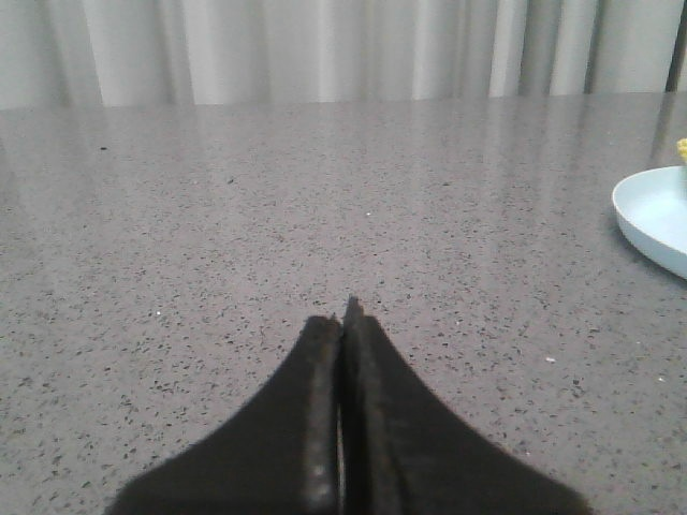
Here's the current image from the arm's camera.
### How far is the point at <288, 194> from the speckled grey desk at <269, 215> (millimetres)?
42 mm.

### The point at <271, 162> is it farther from camera than the speckled grey desk at <269, 215>? True or false?
True.

### What's the z-distance of the point at <397, 337> from the camera (millimetres)?
250 mm.

### Do you think the point at <436, 235> or the point at <288, 194> is closer to the camera?
The point at <436, 235>.

